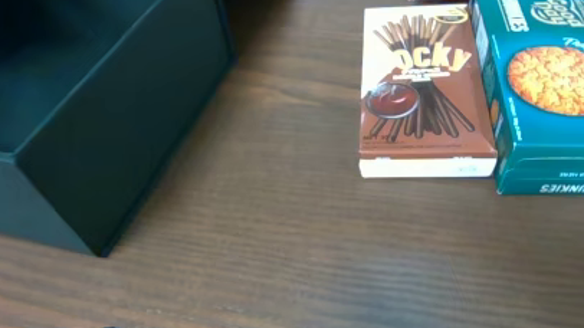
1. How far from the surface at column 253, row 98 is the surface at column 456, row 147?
about 5.8 in
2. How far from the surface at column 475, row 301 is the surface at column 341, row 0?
about 11.1 in
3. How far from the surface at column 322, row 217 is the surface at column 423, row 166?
about 2.5 in
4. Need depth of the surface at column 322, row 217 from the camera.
about 10.0 in
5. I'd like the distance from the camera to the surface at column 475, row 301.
about 8.3 in
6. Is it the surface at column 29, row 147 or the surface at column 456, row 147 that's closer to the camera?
the surface at column 29, row 147
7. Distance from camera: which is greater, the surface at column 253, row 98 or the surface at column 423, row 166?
the surface at column 253, row 98
